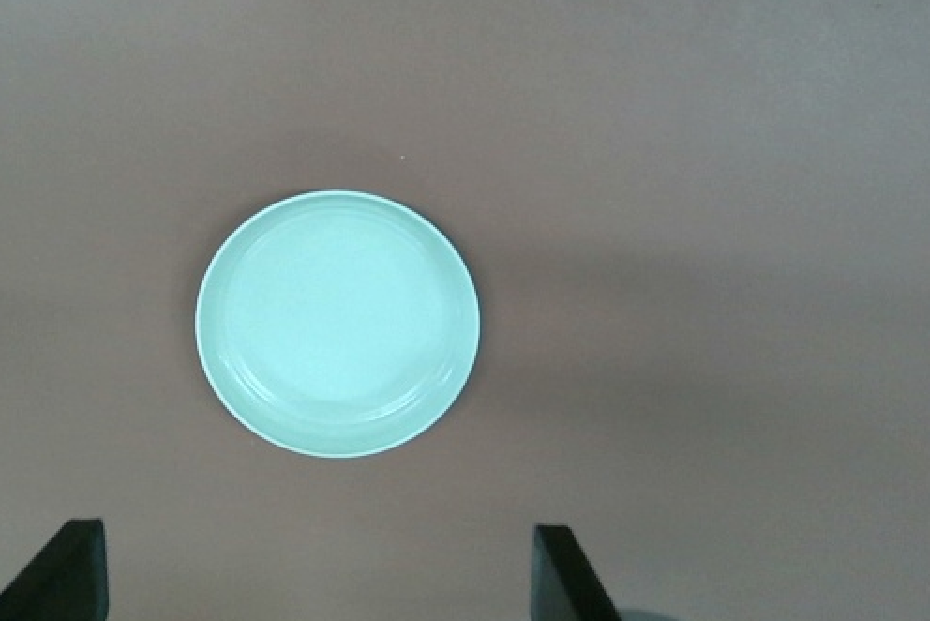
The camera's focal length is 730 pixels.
70 cm forward along the gripper axis — would that still leave it short of the green plate at (336, 323)?
A) Yes B) No
Answer: B
